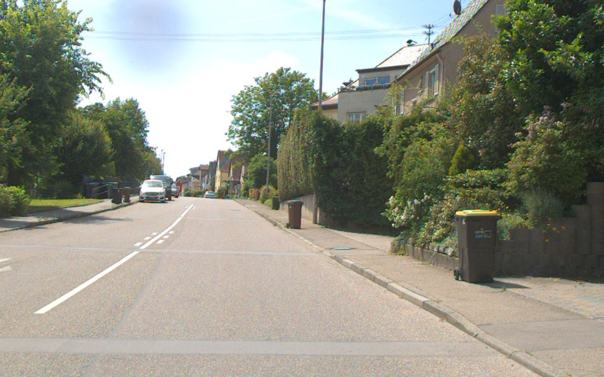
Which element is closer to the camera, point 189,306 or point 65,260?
point 189,306

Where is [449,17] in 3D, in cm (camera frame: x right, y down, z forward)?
(852, -940, 4563)

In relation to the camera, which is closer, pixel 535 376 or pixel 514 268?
pixel 535 376

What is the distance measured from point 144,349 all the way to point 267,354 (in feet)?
3.96

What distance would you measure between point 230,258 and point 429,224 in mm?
4289

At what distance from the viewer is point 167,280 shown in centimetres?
1281

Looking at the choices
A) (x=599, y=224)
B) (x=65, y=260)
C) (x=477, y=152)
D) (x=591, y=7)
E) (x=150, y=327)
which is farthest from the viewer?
(x=477, y=152)

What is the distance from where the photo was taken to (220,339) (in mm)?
8050

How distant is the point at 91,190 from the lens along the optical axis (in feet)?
177

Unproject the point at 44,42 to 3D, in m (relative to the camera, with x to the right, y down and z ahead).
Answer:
(-10.64, -5.73, 32.56)

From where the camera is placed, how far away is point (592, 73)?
14.1 meters

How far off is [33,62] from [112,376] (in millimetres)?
28671

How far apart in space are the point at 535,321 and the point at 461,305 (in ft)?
4.00

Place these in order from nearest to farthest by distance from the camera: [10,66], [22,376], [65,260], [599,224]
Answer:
[22,376] < [599,224] < [65,260] < [10,66]

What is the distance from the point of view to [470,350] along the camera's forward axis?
7681mm

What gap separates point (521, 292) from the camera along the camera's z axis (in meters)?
11.1

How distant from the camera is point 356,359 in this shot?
7.19m

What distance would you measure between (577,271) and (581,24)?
13.9 ft

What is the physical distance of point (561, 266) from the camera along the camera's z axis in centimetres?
1367

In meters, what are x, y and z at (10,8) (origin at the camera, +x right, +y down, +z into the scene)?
(-12.38, -7.30, 33.40)

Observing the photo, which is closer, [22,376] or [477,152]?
[22,376]

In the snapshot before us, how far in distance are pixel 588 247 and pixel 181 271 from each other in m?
7.15

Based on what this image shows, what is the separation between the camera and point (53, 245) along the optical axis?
18.7 metres
